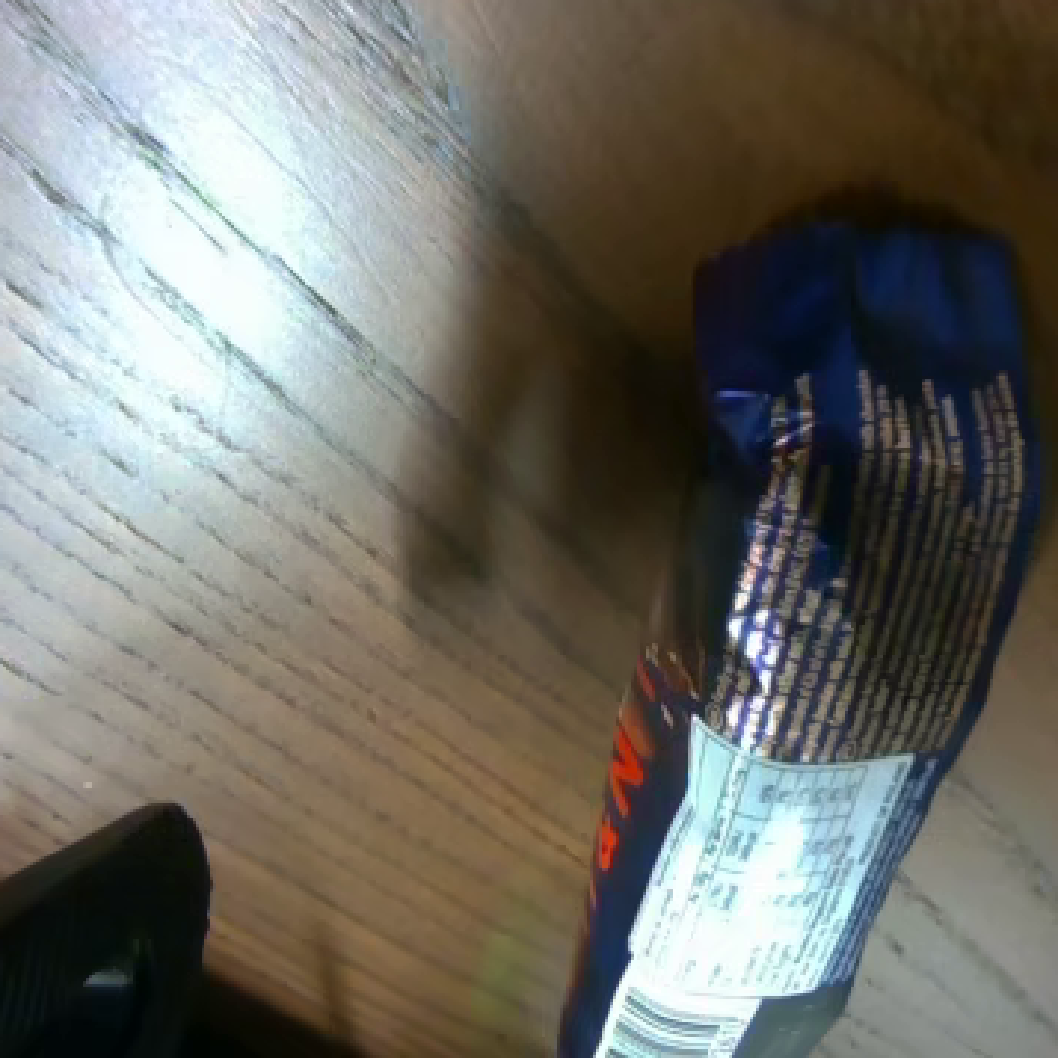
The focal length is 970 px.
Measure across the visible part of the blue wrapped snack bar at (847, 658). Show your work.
Physical size ≈ 3.5 cm
Edge pixels: (654, 623), (987, 685)
Apparent size = √((987 - 654)² + (685 - 623)²) = 339 px
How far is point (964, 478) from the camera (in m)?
0.087
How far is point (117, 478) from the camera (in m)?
0.115
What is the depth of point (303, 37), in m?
0.088
